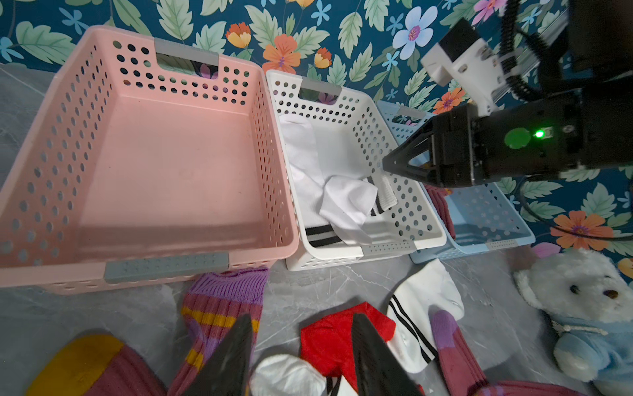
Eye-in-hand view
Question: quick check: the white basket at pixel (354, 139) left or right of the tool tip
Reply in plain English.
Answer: In this image, the white basket at pixel (354, 139) sits on the gripper's right.

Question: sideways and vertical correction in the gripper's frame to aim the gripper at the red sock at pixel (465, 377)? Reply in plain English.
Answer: To center the red sock at pixel (465, 377) on the tool axis, the gripper moves 20.3 centimetres to the right and 22.7 centimetres down.

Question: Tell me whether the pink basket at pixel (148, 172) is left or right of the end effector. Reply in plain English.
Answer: To grasp the pink basket at pixel (148, 172), the jaws have to slide left.

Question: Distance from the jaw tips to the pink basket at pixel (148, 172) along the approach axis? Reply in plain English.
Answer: Looking down the gripper's axis, the fingertips are behind the pink basket at pixel (148, 172) by 19.8 centimetres.

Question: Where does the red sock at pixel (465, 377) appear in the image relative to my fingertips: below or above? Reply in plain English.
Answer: In the image, the red sock at pixel (465, 377) is below the fingertips.

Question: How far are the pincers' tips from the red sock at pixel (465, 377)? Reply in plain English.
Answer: Distance from the fingertips to the red sock at pixel (465, 377): 31.8 centimetres.

